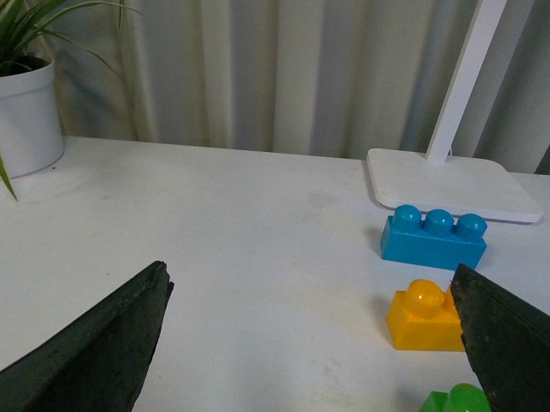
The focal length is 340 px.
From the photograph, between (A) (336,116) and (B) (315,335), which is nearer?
(B) (315,335)

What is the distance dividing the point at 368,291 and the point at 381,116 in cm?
39.0

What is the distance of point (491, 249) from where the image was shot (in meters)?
0.41

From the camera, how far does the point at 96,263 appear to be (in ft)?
1.19

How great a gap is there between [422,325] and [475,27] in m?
0.41

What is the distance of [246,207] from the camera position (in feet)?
1.51

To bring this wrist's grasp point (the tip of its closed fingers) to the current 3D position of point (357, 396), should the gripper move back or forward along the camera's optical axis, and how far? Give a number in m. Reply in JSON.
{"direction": "forward", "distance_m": 0.151}

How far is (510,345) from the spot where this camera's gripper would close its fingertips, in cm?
5.1

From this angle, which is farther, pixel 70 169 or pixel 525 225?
pixel 70 169

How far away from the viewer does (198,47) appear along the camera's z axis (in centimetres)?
59.0

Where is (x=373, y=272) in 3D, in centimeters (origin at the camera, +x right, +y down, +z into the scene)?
(10.5, 6.6, 36.5)

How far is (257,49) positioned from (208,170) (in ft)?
0.78

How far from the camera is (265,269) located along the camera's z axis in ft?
1.20

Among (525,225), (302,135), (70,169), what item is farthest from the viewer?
(302,135)

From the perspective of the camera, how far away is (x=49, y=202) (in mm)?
449

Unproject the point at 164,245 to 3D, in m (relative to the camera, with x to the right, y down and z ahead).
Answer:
(-0.125, 0.040, 0.389)

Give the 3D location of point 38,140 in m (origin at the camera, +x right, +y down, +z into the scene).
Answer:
(-0.341, -0.102, 0.490)

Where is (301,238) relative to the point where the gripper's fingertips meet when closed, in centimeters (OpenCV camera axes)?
(2.1, 1.4, 30.9)

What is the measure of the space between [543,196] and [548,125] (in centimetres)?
14.7

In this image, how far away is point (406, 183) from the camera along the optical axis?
0.51 meters

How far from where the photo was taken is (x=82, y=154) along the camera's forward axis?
570 millimetres

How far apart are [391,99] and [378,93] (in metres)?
0.02

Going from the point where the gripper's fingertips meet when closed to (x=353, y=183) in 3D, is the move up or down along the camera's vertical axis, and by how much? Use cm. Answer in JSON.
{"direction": "up", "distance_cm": 6.1}

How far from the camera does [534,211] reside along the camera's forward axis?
45.8 cm

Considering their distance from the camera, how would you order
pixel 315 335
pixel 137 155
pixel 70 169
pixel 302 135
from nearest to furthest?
pixel 315 335 < pixel 70 169 < pixel 137 155 < pixel 302 135

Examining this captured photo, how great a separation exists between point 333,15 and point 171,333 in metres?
0.52

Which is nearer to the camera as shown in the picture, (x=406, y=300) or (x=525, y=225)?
(x=406, y=300)
